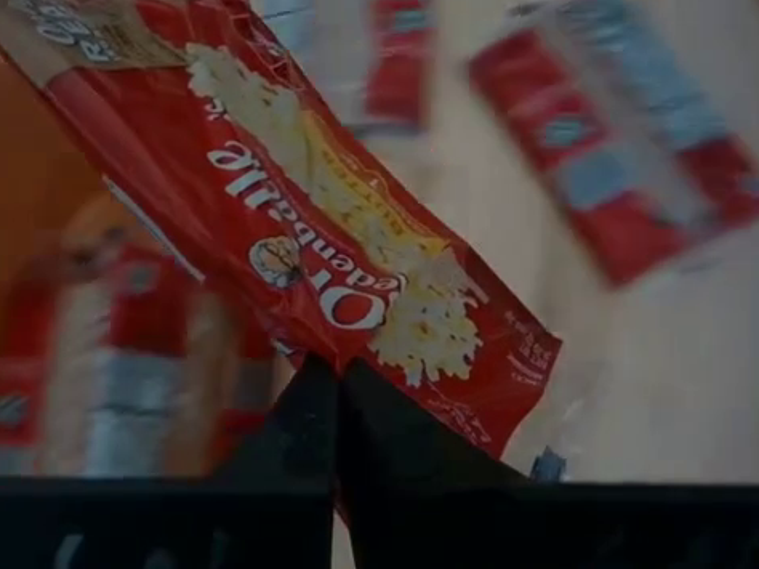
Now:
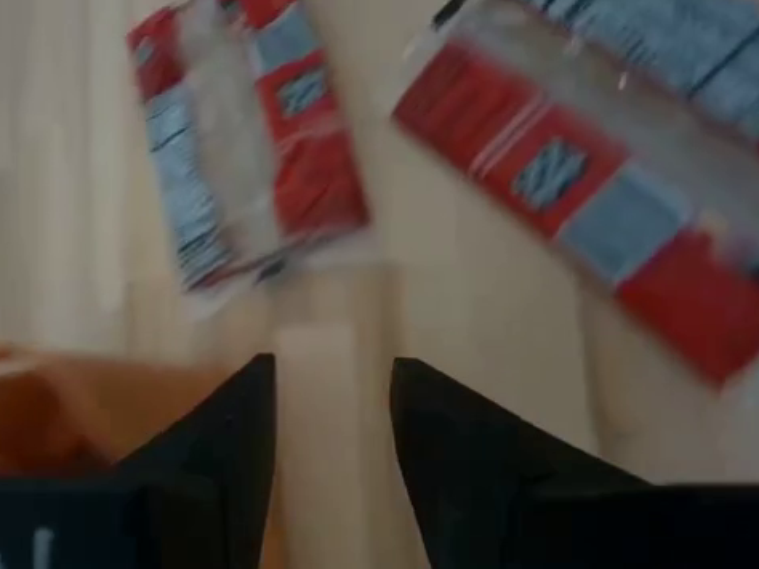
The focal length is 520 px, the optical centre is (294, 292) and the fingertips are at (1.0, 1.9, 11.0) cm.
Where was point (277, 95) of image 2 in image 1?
[391, 14]
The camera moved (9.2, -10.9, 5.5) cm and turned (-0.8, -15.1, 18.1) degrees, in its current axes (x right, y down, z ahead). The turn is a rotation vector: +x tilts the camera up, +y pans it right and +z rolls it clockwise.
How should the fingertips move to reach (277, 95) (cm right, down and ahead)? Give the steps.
In image 1: (391, 14)
Lens distortion: small
Without the rotation = (391, 14) rotated by (0.8, 15.1, -18.1) degrees = (439, -54)
Parallax in x = 439 − 277 = 162 px
Pixels from centre = 439 − 294 = 145 px
Depth = (focal length × move right − pixels from centre × move ahead) / parallax = (520 × 9.2 − 145 × 5.5) / 162 = (4784 − 797.5) / 162 = 3986.5 / 162 = 24.6 cm
Right of the camera = (x − centre x) × depth / focal length = (277 − 294) × 24.6 / 520 = -0.8 cm
Down from the camera = (y − centre y) × depth / focal length = (95 − 292) × 24.6 / 520 = -9.3 cm
Offset = (right, down, depth) − fingertips = (-0.8, -9.3, 24.6) − (1.0, 1.9, 11.0) = (-1.8, -11.2, 13.6) cm
Would closing now pinch that exact spot? no
